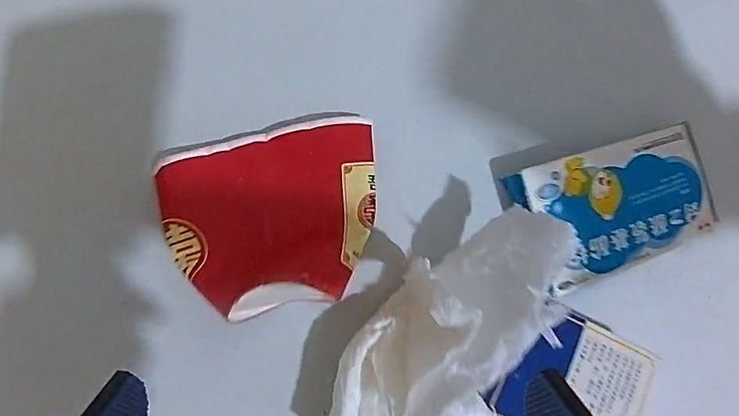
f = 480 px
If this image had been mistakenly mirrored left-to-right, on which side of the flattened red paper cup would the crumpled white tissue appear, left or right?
Left

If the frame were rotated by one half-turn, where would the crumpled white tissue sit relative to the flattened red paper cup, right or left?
Left

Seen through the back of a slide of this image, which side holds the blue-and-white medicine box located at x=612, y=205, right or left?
Left

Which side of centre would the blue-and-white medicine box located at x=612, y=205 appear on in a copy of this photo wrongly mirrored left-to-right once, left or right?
Left

